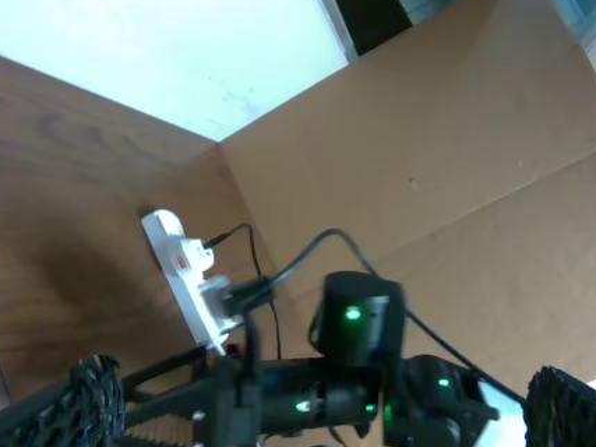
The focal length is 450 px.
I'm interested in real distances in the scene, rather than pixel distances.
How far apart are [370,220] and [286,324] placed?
0.947 feet

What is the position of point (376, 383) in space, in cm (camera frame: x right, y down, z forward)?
(6.3, 12.8, 35.8)

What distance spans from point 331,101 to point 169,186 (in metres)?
0.421

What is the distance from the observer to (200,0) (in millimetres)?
627

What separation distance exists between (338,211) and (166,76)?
450 millimetres

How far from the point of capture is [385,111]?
3.169ft

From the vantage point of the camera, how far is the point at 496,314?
908 mm

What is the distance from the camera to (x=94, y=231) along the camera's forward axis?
55.6 cm

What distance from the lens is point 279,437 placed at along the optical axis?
0.711 m

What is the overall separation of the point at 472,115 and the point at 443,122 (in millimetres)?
59

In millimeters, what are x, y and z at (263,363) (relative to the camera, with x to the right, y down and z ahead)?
(-27, 110, 355)

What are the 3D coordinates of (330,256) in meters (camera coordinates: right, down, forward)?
(0.074, 0.074, 1.023)

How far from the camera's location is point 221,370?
0.324 meters

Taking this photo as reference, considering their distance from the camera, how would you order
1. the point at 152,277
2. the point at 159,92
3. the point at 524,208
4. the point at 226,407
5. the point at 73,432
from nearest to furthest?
the point at 73,432 < the point at 226,407 < the point at 152,277 < the point at 159,92 < the point at 524,208

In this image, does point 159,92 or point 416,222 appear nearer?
point 159,92

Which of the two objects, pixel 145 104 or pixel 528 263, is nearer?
pixel 145 104

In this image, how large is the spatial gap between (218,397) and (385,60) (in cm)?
84.5

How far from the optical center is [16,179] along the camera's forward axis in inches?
19.09

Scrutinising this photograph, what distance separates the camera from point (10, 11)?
1.662 feet

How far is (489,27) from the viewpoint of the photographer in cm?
89.5

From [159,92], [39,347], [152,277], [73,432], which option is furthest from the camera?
[159,92]

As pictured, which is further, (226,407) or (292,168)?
(292,168)

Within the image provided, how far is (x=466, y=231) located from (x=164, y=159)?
1.998 feet
